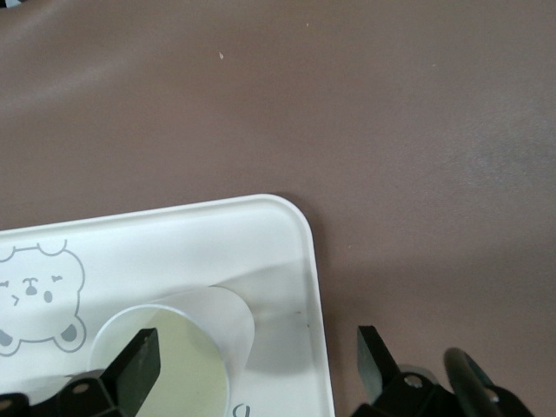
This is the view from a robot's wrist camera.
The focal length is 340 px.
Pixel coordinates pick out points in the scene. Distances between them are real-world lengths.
Distance, point (344, 126) to point (540, 15)?
13.4cm.

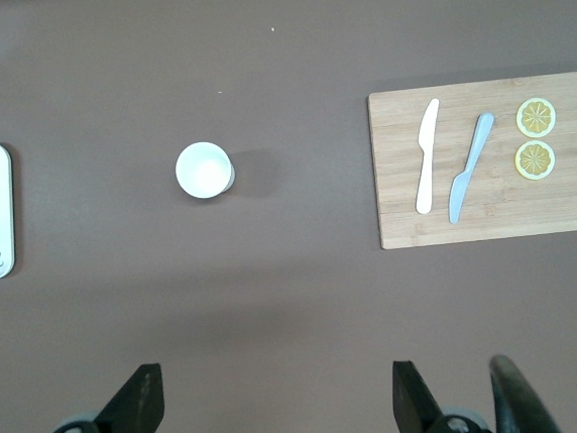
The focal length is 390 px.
Distance, point (568, 318) to point (112, 156)?
76.7cm.

